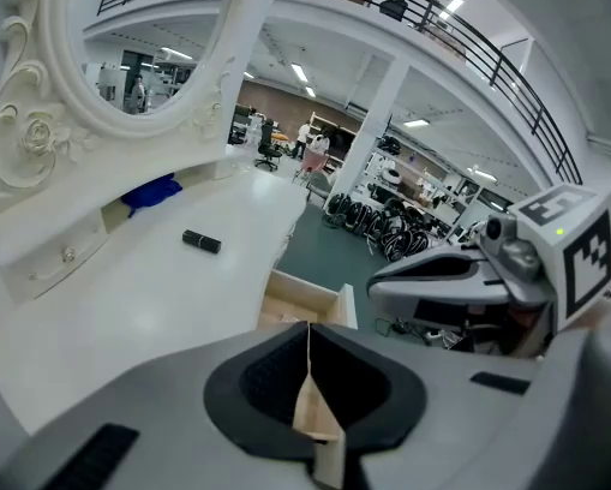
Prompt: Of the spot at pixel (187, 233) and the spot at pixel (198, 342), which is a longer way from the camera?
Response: The spot at pixel (187, 233)

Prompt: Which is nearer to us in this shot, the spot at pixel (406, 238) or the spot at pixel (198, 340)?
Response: The spot at pixel (198, 340)

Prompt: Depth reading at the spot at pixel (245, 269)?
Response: 33.0 cm

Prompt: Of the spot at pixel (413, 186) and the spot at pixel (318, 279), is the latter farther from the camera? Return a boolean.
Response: False

